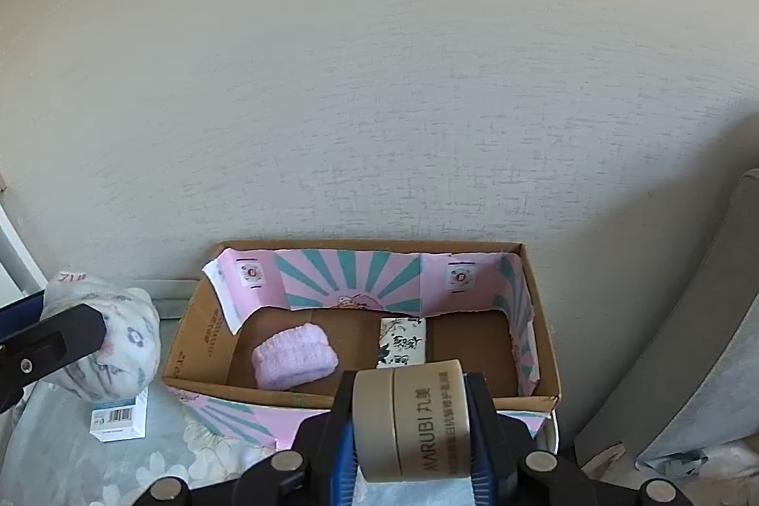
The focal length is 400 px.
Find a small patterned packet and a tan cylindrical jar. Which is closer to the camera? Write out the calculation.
Small patterned packet: pixel (402, 341), depth ≈ 39.9 cm
Tan cylindrical jar: pixel (414, 425), depth ≈ 9.5 cm
Comparison: 9.5 < 39.9
Closer to the camera: tan cylindrical jar
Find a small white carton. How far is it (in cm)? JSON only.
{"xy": [118, 416], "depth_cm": 33.1}
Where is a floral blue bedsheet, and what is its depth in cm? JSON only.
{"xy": [100, 485], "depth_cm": 29.2}
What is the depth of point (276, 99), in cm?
29.6
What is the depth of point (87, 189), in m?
0.347
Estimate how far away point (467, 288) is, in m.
0.414
